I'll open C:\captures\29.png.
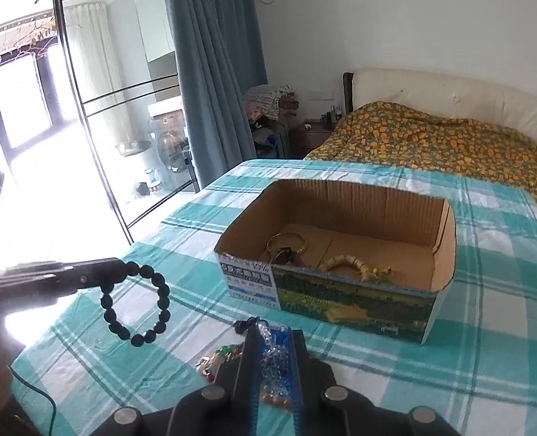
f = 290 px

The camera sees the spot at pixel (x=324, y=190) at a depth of 0.466 meters.
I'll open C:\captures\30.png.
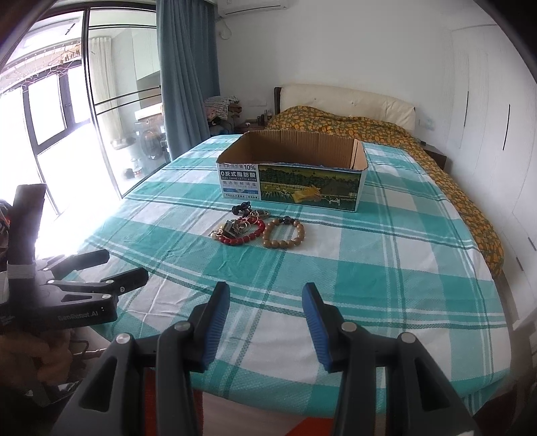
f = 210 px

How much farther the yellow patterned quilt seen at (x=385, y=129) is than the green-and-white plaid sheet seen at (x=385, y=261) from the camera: 1.502 meters.
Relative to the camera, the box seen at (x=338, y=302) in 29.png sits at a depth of 0.301 meters.
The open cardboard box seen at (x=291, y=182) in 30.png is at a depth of 0.364 meters.
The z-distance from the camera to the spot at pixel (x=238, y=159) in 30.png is 0.490 meters.
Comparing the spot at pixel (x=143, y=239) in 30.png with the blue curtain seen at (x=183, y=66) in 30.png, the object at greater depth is the blue curtain seen at (x=183, y=66) in 30.png.
